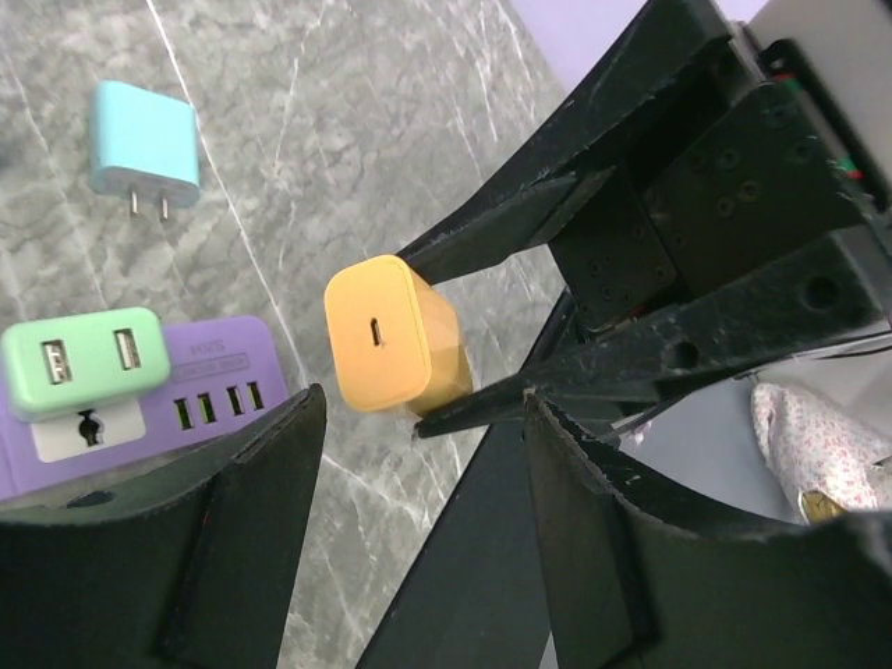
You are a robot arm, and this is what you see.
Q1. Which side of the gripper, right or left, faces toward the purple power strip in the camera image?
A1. left

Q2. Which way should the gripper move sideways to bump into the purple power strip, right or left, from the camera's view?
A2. left

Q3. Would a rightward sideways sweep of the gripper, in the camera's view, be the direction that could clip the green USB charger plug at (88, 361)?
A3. no

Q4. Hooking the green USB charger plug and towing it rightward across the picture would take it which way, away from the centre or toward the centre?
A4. toward the centre

